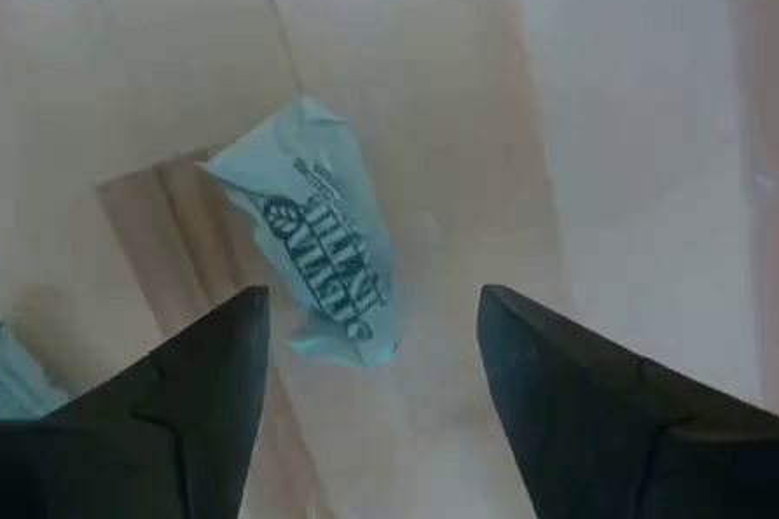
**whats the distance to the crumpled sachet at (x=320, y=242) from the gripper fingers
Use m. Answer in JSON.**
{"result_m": 0.016}

